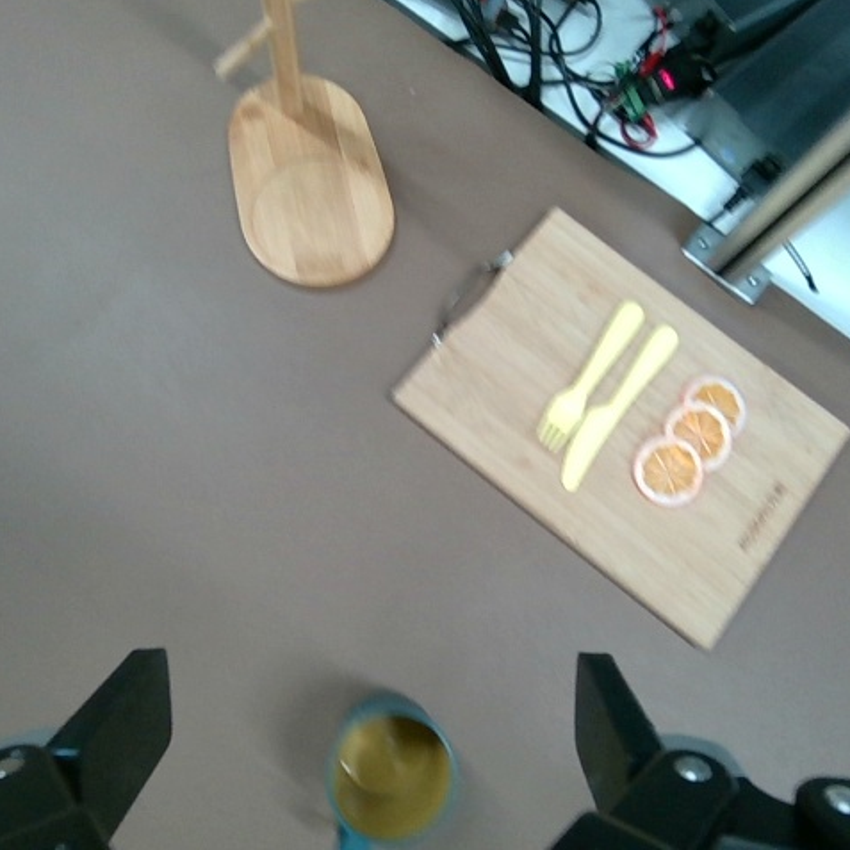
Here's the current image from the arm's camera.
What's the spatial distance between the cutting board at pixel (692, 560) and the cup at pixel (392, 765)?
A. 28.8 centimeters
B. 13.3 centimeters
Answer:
A. 28.8 centimeters
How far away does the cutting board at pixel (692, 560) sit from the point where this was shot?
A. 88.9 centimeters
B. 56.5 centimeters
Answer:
B. 56.5 centimeters
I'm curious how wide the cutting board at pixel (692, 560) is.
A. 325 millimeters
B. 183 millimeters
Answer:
A. 325 millimeters
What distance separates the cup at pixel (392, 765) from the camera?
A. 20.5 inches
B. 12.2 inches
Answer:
A. 20.5 inches
